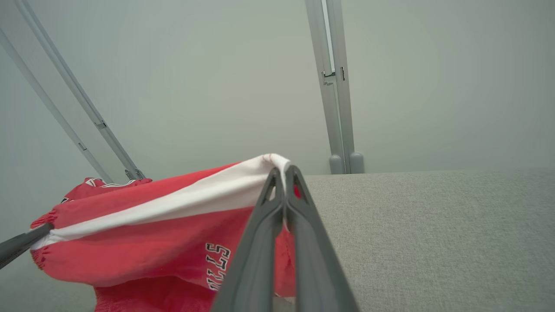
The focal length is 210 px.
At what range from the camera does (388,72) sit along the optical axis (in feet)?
1.74

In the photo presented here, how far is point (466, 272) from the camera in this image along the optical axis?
208mm

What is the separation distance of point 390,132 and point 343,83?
19.7 cm

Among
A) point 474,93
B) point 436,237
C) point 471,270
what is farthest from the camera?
point 474,93

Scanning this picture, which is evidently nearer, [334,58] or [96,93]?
[334,58]

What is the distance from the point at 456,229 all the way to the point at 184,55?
765 millimetres

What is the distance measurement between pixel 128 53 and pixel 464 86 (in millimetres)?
996

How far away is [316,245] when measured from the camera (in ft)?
0.21

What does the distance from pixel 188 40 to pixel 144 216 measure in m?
0.63

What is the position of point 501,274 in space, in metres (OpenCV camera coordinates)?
(0.219, 0.118, 0.197)

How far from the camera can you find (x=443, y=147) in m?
0.58

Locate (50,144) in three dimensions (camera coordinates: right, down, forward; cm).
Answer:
(-85.6, -3.9, 76.9)

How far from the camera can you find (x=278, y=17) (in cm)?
53.2

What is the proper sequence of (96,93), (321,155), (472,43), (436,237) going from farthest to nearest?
(96,93) > (321,155) > (472,43) > (436,237)

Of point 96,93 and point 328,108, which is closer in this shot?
point 328,108

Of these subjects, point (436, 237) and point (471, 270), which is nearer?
point (471, 270)

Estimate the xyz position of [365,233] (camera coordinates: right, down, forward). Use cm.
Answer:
(11.3, 10.2, 27.6)

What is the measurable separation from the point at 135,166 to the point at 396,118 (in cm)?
114.7

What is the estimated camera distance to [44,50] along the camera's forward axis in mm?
769

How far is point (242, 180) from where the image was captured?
0.427ft

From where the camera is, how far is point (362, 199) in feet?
1.09

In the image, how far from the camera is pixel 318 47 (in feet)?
1.78

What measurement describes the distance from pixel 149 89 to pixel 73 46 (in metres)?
0.35
